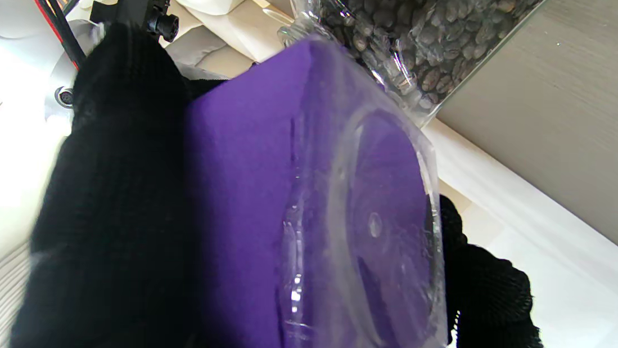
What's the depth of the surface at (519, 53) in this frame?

~10.4 in

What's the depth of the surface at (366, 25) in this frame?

~5.8 in

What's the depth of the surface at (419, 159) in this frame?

~4.0 in

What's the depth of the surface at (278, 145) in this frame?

~2.5 in

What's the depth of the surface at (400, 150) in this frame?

~3.6 in

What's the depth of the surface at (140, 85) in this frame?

~2.7 in

